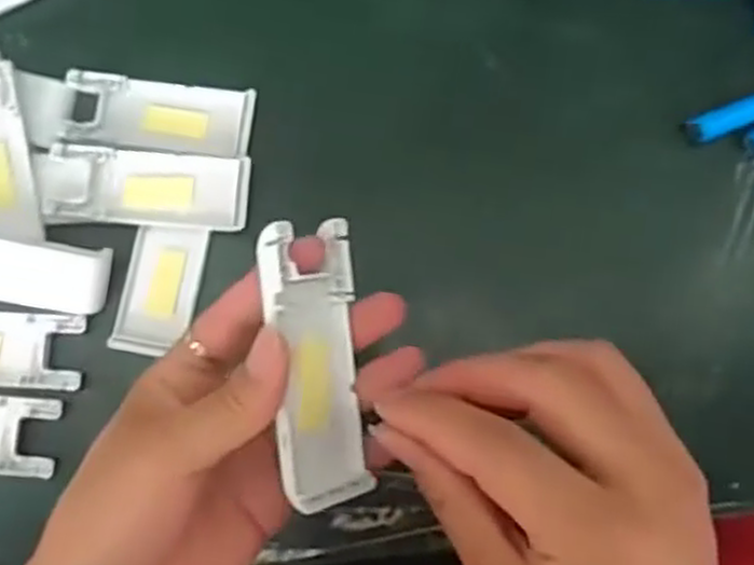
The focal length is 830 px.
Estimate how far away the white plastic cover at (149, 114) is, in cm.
44.7
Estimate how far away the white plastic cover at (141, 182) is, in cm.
43.3
